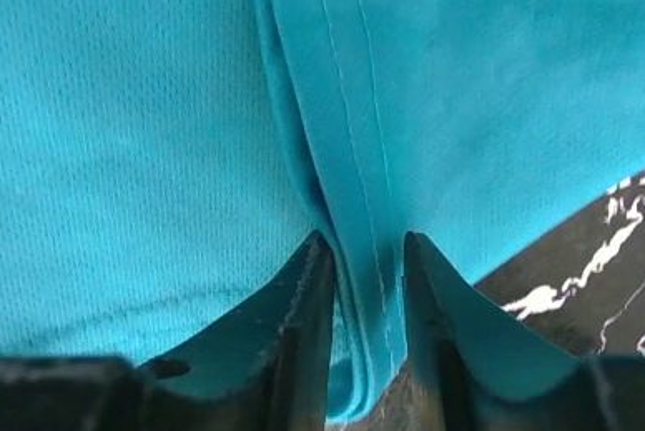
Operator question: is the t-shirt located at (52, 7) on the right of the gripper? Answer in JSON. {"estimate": false}
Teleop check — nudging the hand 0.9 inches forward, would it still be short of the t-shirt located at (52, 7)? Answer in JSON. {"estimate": false}
